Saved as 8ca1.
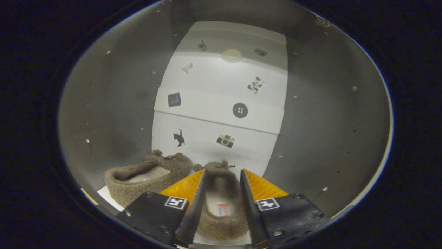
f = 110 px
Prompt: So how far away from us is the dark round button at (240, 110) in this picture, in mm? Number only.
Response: 250

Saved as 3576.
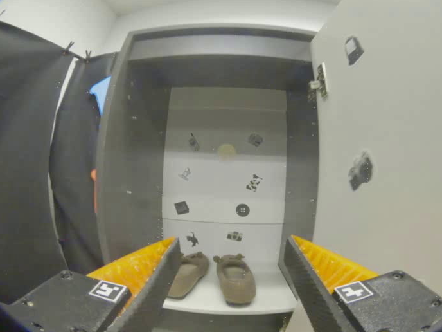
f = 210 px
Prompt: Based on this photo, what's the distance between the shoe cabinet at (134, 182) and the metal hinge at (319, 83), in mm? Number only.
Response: 402

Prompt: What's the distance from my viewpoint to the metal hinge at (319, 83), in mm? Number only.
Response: 286

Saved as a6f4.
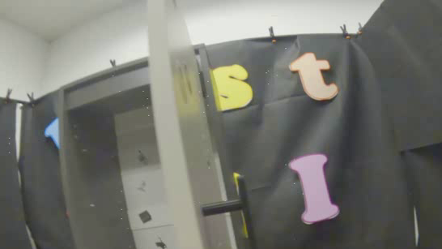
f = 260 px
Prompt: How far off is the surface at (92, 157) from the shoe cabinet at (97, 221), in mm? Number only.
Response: 210

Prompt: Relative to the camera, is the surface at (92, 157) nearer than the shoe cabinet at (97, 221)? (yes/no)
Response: no

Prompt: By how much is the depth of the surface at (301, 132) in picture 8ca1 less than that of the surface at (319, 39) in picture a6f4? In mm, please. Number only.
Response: 930

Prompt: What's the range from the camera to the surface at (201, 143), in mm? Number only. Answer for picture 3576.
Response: 553

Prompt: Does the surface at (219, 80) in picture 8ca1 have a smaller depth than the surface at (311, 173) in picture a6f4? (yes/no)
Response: yes

